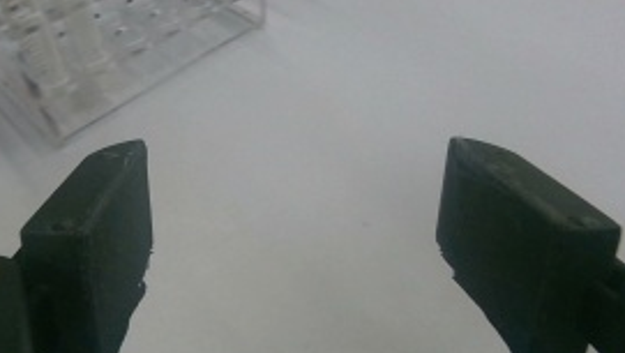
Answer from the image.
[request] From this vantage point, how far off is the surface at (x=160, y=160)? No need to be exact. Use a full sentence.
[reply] The surface at (x=160, y=160) lies at roughly 10 inches from the camera.
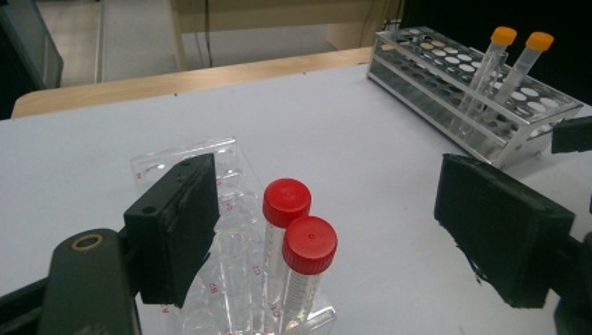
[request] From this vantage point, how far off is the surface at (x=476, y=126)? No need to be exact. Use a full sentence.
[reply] The surface at (x=476, y=126) lies at roughly 13 inches from the camera.
